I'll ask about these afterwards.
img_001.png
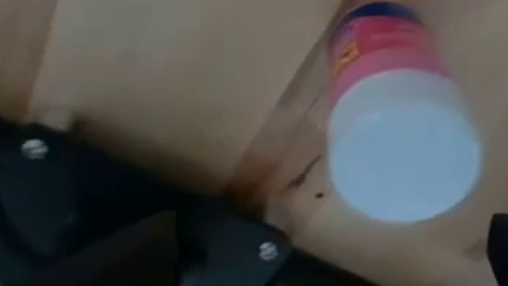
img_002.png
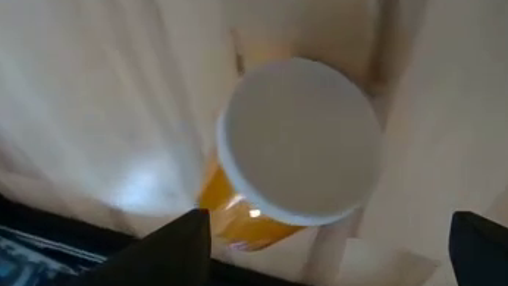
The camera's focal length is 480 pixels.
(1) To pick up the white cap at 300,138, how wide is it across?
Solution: It measures about 40 mm.
